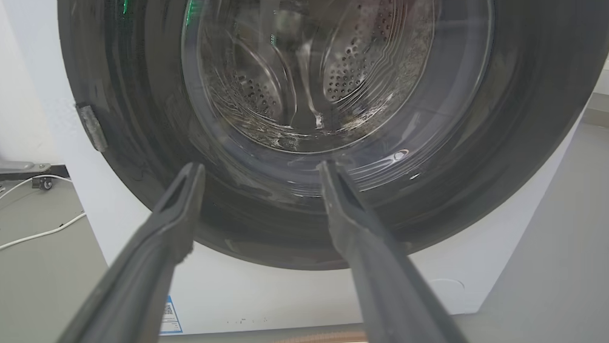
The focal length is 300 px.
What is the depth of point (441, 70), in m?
0.327
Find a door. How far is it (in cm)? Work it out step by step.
Pixel: (519, 124)
Opposite edges: (76, 106), (584, 106)
Size in the image = 584 - 76 = 508 px
Real size ~ 49.7 cm
Depth = focal length * real size / size in the image = 300 * 49.7 / 508 = 29.4 cm
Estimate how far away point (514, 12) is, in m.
0.259
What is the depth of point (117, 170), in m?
0.307
